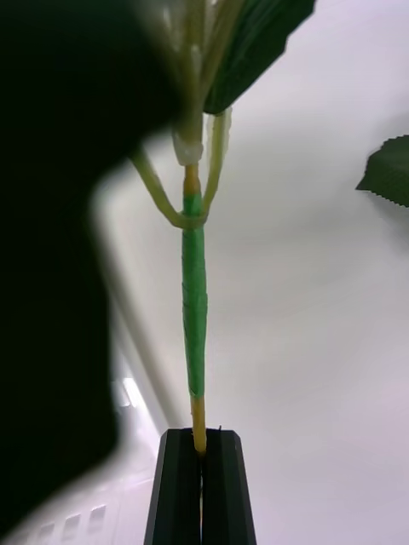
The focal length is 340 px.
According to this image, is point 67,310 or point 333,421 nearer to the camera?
point 67,310

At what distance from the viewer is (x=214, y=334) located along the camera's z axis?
0.299 m

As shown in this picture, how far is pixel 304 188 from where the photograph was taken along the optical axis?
0.271m

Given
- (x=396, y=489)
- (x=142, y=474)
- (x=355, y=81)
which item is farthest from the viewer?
(x=396, y=489)

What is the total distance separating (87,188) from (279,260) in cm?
16.6

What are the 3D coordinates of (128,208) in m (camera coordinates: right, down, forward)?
(-0.059, -0.051, 0.265)

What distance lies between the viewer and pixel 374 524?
1.239 ft

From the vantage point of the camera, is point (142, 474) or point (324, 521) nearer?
point (142, 474)

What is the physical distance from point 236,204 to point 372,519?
38.8 centimetres

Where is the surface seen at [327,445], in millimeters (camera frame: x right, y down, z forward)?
(129, 179, 342)

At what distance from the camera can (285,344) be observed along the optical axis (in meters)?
0.307

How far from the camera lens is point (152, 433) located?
27.3 cm

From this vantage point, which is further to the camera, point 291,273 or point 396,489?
point 396,489

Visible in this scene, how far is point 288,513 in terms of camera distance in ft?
1.190

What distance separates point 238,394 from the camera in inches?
12.49

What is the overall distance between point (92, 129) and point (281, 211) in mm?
155

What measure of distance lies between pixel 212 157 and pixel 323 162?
89 millimetres

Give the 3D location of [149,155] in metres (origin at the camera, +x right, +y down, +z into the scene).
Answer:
(-0.040, -0.088, 0.248)

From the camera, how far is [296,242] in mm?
282

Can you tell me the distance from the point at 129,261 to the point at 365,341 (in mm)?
229

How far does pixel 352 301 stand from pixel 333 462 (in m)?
0.181

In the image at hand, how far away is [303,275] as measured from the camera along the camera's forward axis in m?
0.291

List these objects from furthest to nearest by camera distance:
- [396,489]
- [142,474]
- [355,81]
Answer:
[396,489] → [142,474] → [355,81]
